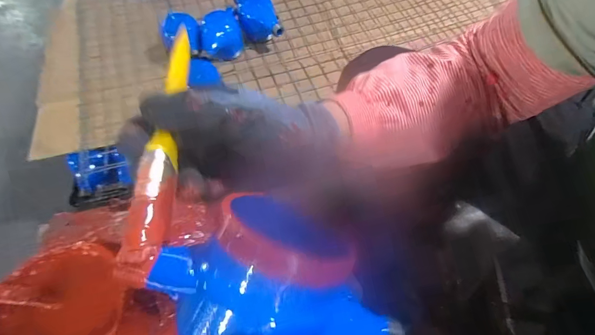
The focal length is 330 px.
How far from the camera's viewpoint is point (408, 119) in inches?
10.67

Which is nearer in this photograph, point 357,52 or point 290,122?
point 290,122

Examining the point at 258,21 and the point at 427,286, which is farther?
the point at 258,21

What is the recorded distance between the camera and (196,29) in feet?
2.384

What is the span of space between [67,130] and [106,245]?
435 millimetres

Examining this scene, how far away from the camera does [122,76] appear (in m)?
0.766

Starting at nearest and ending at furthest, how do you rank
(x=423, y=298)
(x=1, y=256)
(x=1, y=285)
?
(x=1, y=285)
(x=423, y=298)
(x=1, y=256)

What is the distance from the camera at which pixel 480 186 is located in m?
0.396

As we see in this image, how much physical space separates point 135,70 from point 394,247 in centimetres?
68.6

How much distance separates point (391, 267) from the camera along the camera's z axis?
67.3cm

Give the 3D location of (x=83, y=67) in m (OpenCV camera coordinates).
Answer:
(-0.457, -0.217, 0.767)

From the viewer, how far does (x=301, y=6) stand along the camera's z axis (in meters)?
0.846

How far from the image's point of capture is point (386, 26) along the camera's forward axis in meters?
0.766

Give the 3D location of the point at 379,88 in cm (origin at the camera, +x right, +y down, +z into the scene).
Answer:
(7.0, -6.5, 27.4)

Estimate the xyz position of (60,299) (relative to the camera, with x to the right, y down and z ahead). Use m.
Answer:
(-0.236, 0.133, 0.356)

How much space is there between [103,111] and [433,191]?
2.167 ft

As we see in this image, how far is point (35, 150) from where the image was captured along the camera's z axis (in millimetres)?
669

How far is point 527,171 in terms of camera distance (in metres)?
0.370

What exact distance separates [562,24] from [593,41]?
0.024 m

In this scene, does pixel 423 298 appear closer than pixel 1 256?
Yes

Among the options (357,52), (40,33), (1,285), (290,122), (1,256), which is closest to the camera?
(290,122)

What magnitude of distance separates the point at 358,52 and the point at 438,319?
57.6 centimetres

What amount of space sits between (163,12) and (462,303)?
0.965 metres
